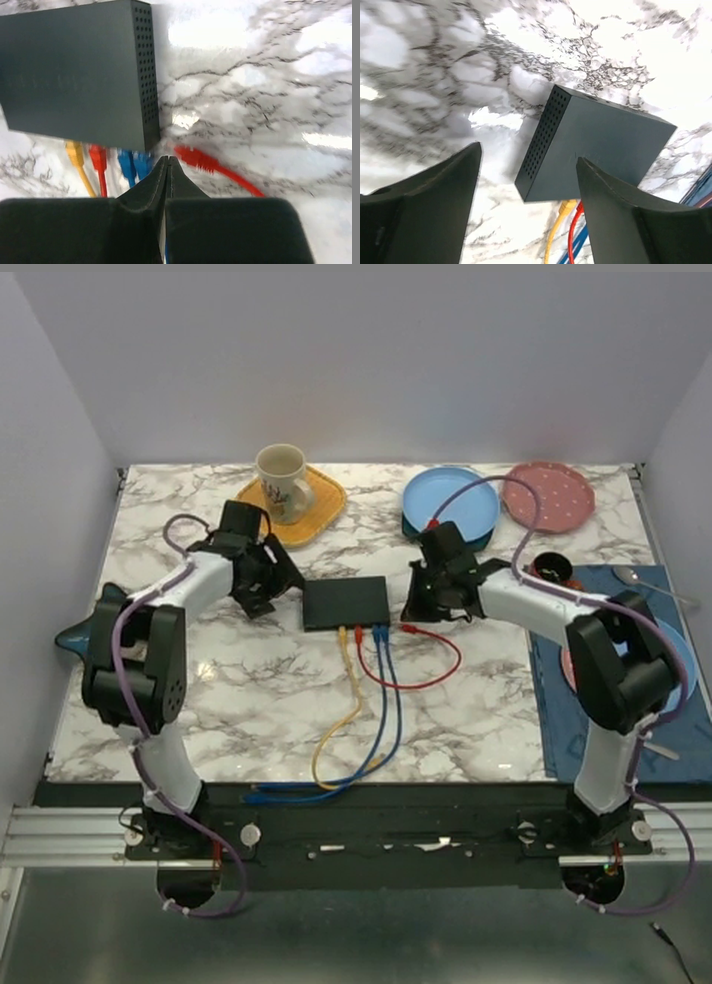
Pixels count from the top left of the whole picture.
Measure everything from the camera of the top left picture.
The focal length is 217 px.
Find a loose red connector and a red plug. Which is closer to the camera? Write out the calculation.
Loose red connector: at (192, 158), depth ≈ 16.4 cm
Red plug: at (98, 156), depth ≈ 19.1 cm
Depths: 16.4 < 19.1
Closer to the camera: loose red connector
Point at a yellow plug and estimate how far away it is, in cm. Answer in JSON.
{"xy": [74, 149], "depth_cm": 20.0}
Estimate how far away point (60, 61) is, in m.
0.156
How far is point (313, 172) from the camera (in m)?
0.141
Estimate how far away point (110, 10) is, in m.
0.127
